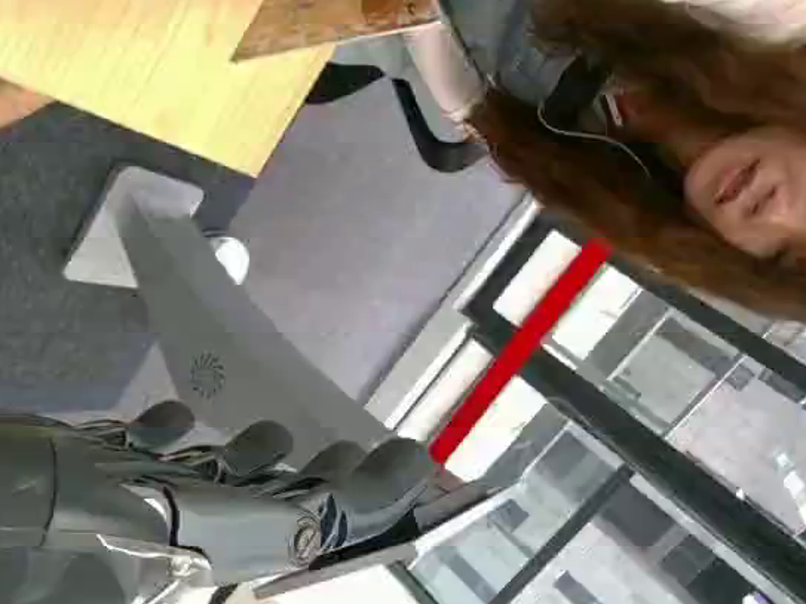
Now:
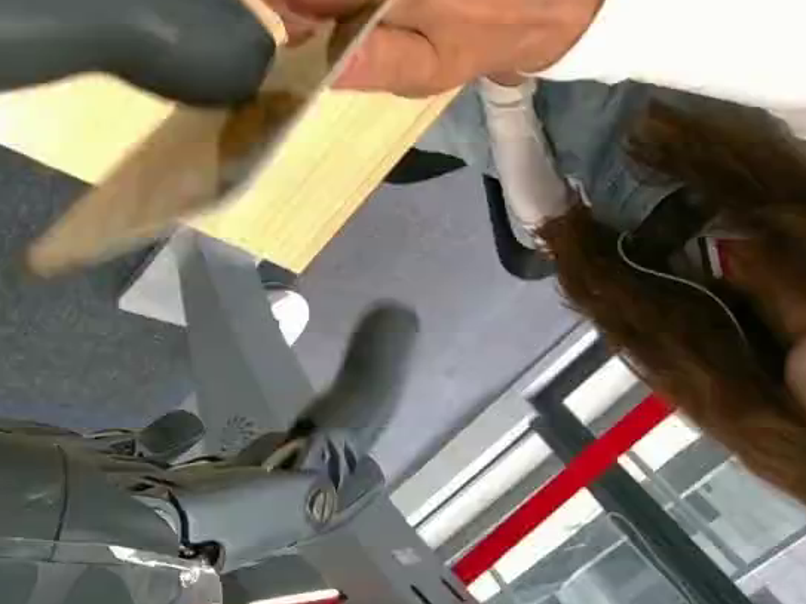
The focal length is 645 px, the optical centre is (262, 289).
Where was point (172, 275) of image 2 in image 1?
[113, 237]
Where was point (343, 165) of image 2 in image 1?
[285, 68]
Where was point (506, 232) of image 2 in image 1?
[424, 133]
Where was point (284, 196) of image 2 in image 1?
[237, 104]
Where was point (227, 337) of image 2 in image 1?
[180, 285]
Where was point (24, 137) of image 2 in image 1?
[5, 62]
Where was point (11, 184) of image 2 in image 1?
out of view
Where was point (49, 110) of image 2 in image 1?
[25, 34]
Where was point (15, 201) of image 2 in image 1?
out of view
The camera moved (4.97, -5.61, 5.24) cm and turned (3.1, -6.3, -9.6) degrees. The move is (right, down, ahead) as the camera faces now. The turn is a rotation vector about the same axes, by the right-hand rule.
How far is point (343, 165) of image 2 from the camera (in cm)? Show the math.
Same point in image 1: (285, 68)
Lens distortion: small
Corrected for the turn = (285, 68) rotated by (-3.1, 6.3, 9.6) degrees = (389, 116)
Parallax in y = 116 − 165 = -49 px
Pixels from centre = 116 − 289 = -173 px
Depth = (focal length × move down − pixels from centre × move ahead) ÷ parallax = (645 × (-5.61) − (-173) × 5.24) ÷ (-49) = (-3618.45 − (-906.52)) ÷ (-49) = -2711.93 ÷ (-49) = 55.3 cm
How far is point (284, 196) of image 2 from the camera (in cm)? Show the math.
Same point in image 1: (237, 104)
Lens distortion: small
Corrected for the turn = (237, 104) rotated by (-3.1, 6.3, 9.6) degrees = (336, 145)
Parallax in x = 336 − 284 = 52 px
Pixels from centre = 336 − 262 = 74 px
Depth = (focal length × move right − pixels from centre × move ahead) ÷ parallax = (645 × 4.97 − 74 × 5.24) ÷ 52 = (3205.65 − 387.76) ÷ 52 = 2817.89 ÷ 52 = 54.2 cm
